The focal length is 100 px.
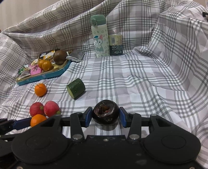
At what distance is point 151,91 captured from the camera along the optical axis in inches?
7.47

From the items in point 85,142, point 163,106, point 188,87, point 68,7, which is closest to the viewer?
point 85,142

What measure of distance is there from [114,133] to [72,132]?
107mm

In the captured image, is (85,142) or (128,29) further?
(128,29)

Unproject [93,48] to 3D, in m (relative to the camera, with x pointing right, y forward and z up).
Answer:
(-0.065, 0.441, 0.181)

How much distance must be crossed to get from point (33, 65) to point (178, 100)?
0.559m

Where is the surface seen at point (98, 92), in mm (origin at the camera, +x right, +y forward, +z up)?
(-19, 230, -17)

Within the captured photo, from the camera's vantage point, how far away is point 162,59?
311 mm

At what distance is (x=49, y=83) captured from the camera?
286mm

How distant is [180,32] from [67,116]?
349 millimetres

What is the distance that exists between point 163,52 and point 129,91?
0.729 ft

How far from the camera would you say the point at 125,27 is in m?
0.357

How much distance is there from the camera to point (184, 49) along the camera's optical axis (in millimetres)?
177

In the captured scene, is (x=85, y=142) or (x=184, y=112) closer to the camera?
(x=85, y=142)

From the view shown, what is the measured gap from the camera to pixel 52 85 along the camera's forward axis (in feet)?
0.886

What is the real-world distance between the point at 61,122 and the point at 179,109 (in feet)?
0.697

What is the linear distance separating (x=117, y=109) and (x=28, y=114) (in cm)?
24.1

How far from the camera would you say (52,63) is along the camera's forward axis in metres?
0.326

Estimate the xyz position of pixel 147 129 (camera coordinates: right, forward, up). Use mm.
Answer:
(65, 135, -71)

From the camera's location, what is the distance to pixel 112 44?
14.68 inches

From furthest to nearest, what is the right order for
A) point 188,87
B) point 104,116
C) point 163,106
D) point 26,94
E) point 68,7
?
1. point 68,7
2. point 26,94
3. point 188,87
4. point 163,106
5. point 104,116

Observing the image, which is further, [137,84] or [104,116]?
[137,84]

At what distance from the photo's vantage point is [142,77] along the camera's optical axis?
0.853 feet
